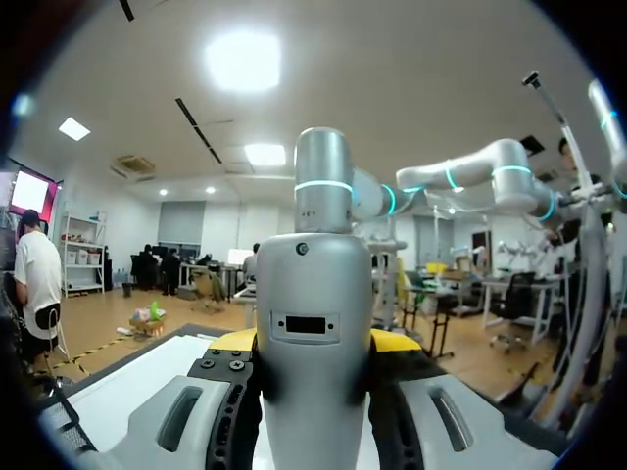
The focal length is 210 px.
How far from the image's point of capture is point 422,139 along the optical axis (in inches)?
90.92

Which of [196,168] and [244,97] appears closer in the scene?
[244,97]

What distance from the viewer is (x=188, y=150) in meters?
2.585

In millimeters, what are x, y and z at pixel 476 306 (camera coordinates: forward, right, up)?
(3158, 3198, -1307)

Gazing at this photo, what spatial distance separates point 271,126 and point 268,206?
2876mm

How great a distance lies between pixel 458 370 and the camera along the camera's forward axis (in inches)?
52.71

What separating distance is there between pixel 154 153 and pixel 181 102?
1.510 m

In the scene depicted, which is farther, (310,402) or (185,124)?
(185,124)

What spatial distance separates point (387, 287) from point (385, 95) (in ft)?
6.576

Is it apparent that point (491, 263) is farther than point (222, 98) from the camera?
Yes

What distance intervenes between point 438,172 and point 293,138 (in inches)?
98.68

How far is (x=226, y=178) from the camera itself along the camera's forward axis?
3.683 m

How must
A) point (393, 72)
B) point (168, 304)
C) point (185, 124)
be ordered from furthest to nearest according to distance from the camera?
point (168, 304), point (185, 124), point (393, 72)

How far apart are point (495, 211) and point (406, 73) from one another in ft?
13.744

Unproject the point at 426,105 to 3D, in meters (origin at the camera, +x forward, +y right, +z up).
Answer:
(1.651, 1.165, 1.481)

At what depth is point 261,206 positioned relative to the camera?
502.1 cm

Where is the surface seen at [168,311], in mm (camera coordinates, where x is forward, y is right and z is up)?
(2642, -2497, -1153)

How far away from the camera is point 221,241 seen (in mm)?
4835

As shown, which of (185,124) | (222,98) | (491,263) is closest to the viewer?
(222,98)

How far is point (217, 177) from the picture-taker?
11.830 feet

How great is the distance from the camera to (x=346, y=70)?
4.492ft

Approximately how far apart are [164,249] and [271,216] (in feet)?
10.131

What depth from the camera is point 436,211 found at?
445.7 centimetres
